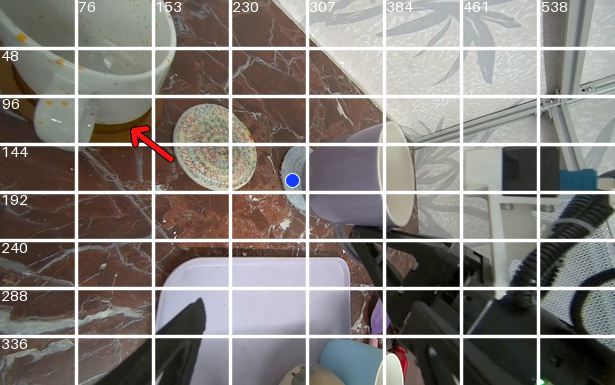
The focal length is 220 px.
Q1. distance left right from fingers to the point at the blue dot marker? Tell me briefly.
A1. Roughly 1.9 cm left for the point at the blue dot marker.

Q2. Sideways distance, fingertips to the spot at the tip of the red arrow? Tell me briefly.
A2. For the spot at the tip of the red arrow: 16.9 cm left.

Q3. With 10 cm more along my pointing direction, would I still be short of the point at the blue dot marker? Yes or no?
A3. yes

